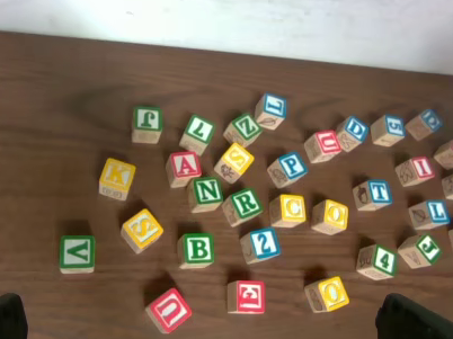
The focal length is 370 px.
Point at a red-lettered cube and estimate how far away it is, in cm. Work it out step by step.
Location: (169, 310)
Opposite edges: (155, 322), (184, 299)
Apparent span = sqrt((184 - 155)**2 + (322 - 299)**2) = 37 px
Actual span ~ 3.3 cm
Depth = focal length * actual span / apparent span = 370 * 3.3 / 37 = 33.0 cm
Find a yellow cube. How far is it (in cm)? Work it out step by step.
Location: (142, 230)
Opposite edges: (127, 241), (155, 219)
Apparent span = sqrt((155 - 127)**2 + (241 - 219)**2) = 36 px
Actual span ~ 3.5 cm
Depth = focal length * actual span / apparent span = 370 * 3.5 / 36 = 36.0 cm
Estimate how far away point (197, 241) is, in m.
0.37
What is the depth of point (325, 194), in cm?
46.7
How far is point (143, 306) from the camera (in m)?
0.36
